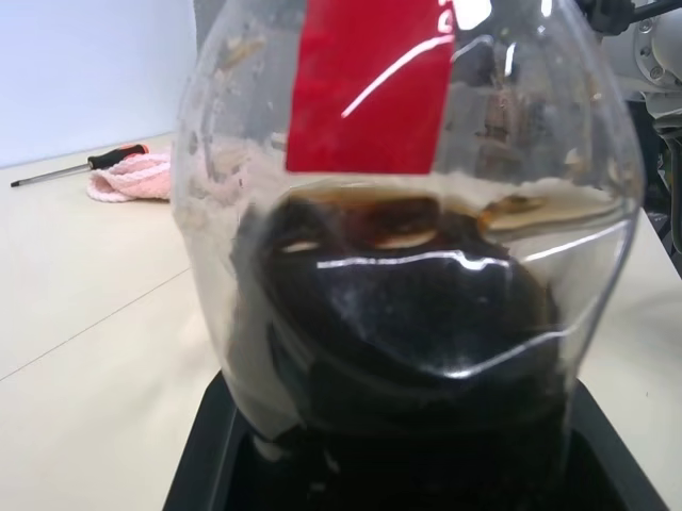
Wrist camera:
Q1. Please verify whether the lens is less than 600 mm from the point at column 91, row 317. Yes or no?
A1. Yes

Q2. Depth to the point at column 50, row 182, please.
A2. 518 mm

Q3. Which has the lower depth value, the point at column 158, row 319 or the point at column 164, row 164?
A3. The point at column 158, row 319

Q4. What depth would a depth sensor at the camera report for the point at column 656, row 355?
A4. 297 mm

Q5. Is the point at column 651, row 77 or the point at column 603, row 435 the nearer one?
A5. The point at column 603, row 435

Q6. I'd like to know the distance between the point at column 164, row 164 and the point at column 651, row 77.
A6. 469 mm

